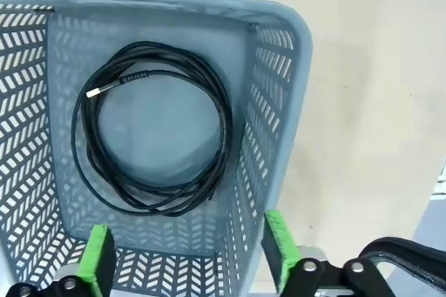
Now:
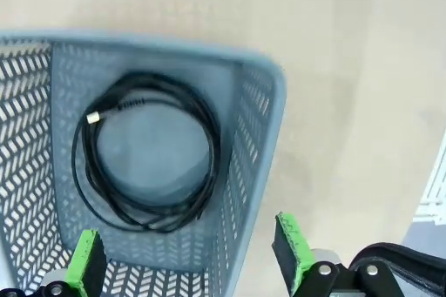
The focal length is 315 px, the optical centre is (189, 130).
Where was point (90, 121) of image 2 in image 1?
[89, 95]
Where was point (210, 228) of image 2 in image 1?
[222, 208]
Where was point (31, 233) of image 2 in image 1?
[30, 221]
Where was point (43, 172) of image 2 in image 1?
[40, 154]
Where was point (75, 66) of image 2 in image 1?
[72, 40]
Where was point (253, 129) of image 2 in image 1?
[272, 95]
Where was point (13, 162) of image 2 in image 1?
[7, 144]
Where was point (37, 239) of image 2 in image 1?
[36, 227]
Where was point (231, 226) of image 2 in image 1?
[248, 204]
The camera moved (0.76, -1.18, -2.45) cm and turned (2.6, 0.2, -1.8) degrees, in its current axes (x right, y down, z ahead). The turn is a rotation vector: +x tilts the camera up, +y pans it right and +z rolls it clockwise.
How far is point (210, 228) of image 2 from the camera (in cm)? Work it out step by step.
In image 1: (222, 208)
Lens distortion: small
Without the rotation = (222, 208) rotated by (-2.6, -0.2, 1.8) degrees = (219, 224)
Parallax in x = 219 - 210 = 9 px, too small to triangulate
Depth ≈ 36.6 cm
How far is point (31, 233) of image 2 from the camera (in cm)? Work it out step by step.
In image 1: (30, 221)
Lens distortion: too large to triangulate
Depth ≈ 31.0 cm
